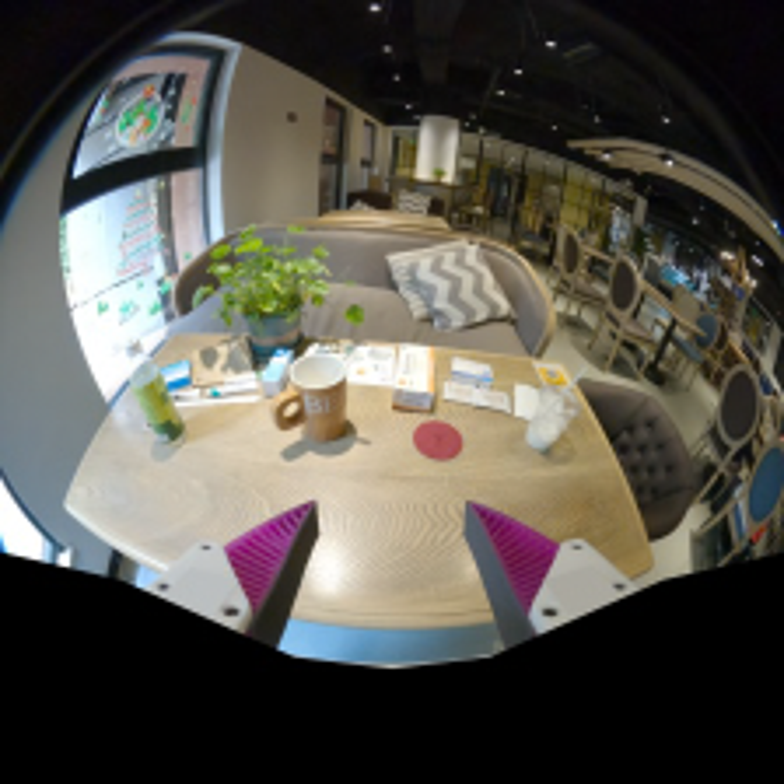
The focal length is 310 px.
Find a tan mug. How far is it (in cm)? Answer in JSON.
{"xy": [316, 397], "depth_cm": 44.3}
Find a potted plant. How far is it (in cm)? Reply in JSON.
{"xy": [271, 288], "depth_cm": 55.5}
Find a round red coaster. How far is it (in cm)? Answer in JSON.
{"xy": [435, 439], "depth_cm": 54.5}
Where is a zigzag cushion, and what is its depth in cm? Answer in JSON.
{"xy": [460, 288], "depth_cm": 131.2}
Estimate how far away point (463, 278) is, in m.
1.320
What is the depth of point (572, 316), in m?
3.052
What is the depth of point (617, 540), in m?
0.378
